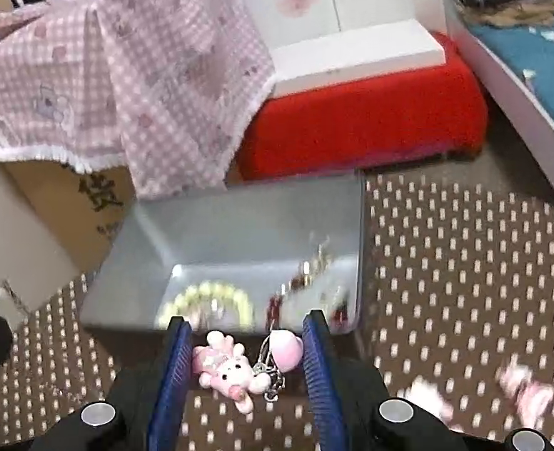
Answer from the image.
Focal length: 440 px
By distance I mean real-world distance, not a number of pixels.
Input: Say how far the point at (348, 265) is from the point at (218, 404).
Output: roughly 0.115 m
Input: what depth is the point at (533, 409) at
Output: roughly 0.174 m
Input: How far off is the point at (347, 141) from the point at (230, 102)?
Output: roughly 0.377 m
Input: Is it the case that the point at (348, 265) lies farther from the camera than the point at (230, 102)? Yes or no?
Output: no
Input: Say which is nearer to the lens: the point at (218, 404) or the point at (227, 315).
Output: the point at (218, 404)
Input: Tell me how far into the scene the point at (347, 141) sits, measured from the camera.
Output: roughly 1.300 m
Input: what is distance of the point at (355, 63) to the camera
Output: roughly 1.201 m
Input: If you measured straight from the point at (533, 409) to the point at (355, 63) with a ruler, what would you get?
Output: roughly 1.170 m
